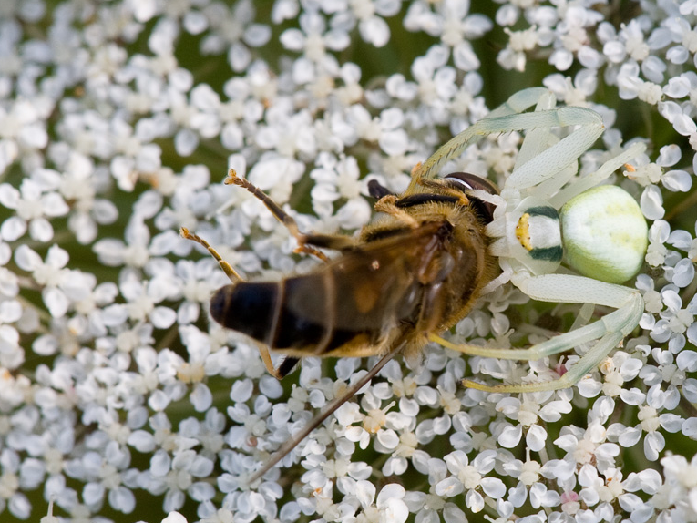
* **the hairy hoverfly near (366, 282) ↔ the white crab spider near (558, 230) distance:** 14 millimeters.
* **the white crab spider long side:** 13 millimeters.
